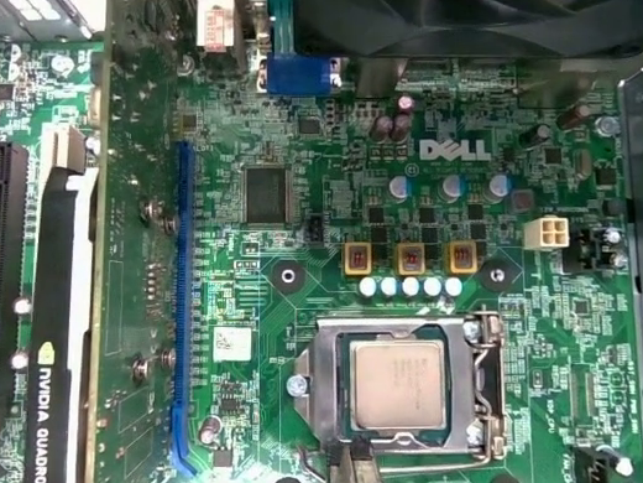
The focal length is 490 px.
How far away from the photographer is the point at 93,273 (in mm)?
103

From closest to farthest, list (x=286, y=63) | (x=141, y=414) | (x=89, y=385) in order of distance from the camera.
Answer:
1. (x=89, y=385)
2. (x=141, y=414)
3. (x=286, y=63)

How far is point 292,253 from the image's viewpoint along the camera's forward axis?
0.17m

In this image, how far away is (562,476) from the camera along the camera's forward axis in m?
0.17

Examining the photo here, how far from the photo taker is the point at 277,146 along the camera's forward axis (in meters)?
0.18

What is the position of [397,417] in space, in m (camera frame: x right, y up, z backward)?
(0.026, -0.060, -0.166)

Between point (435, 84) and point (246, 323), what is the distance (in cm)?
11.3

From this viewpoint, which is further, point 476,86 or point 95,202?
point 476,86

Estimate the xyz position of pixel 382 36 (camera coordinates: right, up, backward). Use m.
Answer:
(0.016, 0.052, -0.126)

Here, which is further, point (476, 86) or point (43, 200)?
point (476, 86)

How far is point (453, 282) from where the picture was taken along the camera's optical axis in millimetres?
169

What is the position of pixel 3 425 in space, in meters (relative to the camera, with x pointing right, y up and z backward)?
(-0.105, -0.060, -0.155)

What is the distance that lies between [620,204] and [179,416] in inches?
6.75

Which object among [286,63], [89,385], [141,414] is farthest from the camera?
[286,63]

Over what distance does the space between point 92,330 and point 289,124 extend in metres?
0.11

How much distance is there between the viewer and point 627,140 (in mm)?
196

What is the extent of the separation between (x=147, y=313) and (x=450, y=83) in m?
0.14

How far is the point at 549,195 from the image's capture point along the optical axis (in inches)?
7.18

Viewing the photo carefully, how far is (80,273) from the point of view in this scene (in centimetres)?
10.2

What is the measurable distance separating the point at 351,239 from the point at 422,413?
0.211 feet

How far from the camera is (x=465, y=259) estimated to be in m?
0.17

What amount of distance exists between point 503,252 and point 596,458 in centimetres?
7.5

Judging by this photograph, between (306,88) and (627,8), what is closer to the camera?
(627,8)
